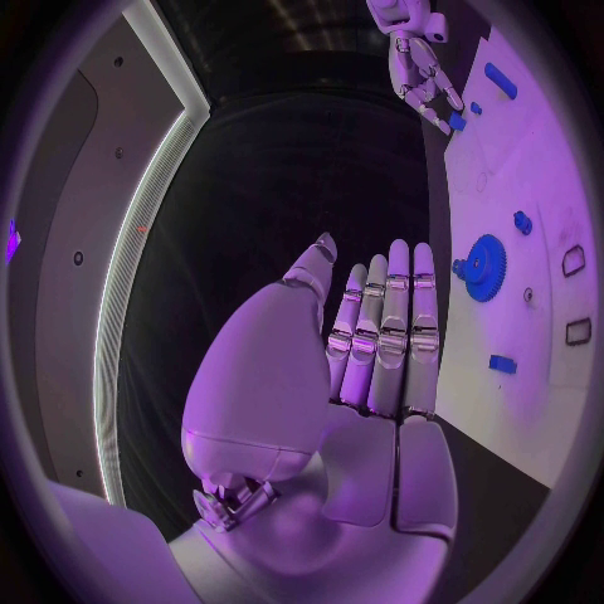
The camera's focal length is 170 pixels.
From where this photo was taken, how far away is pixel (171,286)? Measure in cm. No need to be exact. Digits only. 81
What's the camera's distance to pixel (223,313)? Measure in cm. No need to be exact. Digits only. 69
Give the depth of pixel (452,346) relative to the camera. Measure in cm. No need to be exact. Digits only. 18
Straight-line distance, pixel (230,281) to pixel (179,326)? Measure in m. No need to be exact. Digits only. 0.37
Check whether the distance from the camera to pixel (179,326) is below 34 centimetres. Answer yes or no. no
